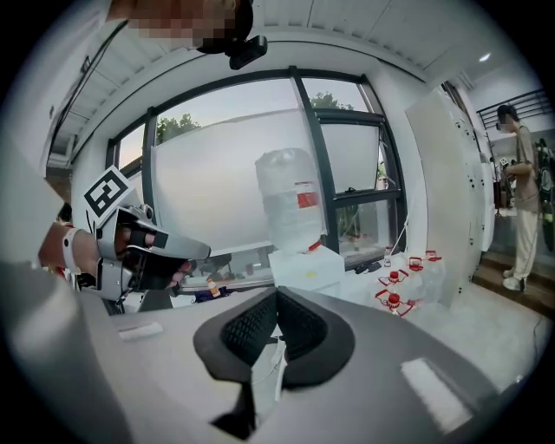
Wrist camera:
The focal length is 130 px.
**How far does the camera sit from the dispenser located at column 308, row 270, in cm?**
47.2 centimeters.

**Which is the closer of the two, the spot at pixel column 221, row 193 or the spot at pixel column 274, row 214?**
The spot at pixel column 274, row 214.

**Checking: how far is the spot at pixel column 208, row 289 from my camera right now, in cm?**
109.5 centimeters.

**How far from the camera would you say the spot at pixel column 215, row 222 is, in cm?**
112.0 centimeters.

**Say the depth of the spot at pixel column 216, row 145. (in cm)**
104.9 centimeters.

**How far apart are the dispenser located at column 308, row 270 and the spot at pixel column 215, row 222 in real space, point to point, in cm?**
95.4 centimeters.

